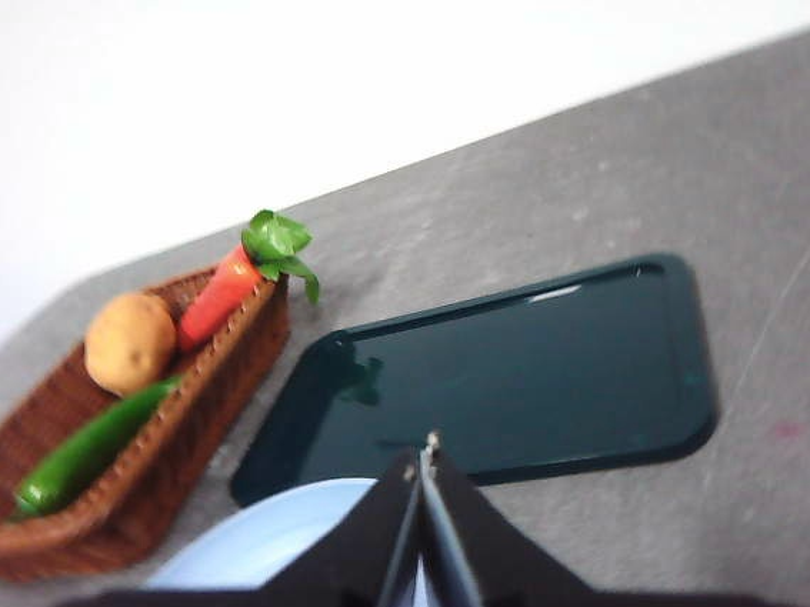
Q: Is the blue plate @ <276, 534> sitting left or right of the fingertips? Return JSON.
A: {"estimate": "left"}
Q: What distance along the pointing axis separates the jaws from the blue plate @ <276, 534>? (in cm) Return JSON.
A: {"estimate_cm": 16.3}
